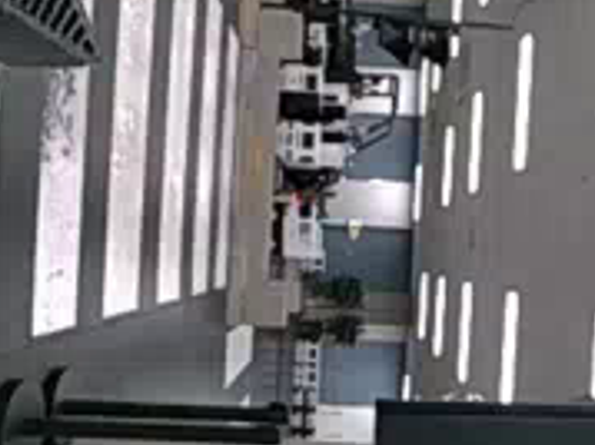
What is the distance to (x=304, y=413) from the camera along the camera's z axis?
8396 mm

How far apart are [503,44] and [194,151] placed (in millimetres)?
3336

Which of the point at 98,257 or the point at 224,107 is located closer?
the point at 98,257

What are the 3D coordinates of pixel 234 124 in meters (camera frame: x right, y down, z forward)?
(-0.451, -0.718, 5.430)

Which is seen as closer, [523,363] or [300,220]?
[523,363]

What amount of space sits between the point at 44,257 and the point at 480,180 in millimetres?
4897

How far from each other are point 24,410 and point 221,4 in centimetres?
329.7

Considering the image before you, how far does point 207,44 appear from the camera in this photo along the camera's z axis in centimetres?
444.2

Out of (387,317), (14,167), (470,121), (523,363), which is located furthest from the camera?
(387,317)

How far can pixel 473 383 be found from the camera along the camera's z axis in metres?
6.376

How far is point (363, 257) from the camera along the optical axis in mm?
8826

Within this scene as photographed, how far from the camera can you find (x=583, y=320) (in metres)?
4.191

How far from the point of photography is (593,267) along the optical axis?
4113 millimetres

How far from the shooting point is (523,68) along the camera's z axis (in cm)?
574.2

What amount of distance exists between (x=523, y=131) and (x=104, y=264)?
12.555ft

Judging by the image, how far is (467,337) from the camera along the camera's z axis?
6666mm

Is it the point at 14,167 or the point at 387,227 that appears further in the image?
the point at 387,227

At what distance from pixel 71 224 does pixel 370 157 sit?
6.579 metres

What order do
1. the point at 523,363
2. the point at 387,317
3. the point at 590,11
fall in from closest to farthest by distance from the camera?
the point at 590,11 < the point at 523,363 < the point at 387,317

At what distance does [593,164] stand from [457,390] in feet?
10.780

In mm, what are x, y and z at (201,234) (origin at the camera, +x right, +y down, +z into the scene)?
(-582, 78, 4513)

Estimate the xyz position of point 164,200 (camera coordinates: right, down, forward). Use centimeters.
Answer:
(-66.0, -10.4, 371.2)

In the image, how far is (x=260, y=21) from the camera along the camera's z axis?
5731 mm
